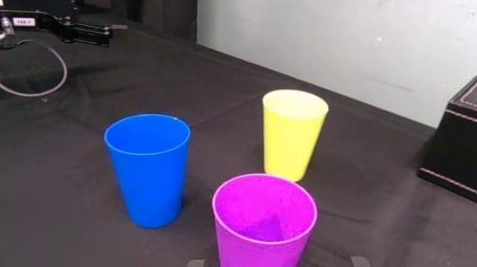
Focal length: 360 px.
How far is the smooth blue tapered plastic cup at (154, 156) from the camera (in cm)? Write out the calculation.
Real span ~ 9.4 cm
Endpoints: (141, 114), (174, 219)
Span in the image = sqrt((174 - 141)**2 + (219 - 114)**2) = 110 px
Distance from the camera = focal length * real span / span in the image = 360 * 9.4 / 110 = 30.8 cm
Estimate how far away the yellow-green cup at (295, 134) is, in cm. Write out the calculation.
Real span ~ 5.3 cm
Endpoints: (264, 125), (316, 141)
Span in the image = sqrt((316 - 264)**2 + (141 - 125)**2) = 54 px
Distance from the camera = focal length * real span / span in the image = 360 * 5.3 / 54 = 35.3 cm
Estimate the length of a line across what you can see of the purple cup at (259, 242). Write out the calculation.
Real span ~ 5.5 cm
Endpoints: (218, 248), (308, 237)
Span in the image = sqrt((308 - 218)**2 + (248 - 237)**2) = 91 px
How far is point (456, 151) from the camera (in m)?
0.364
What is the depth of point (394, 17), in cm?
72.8
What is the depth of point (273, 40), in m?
0.946
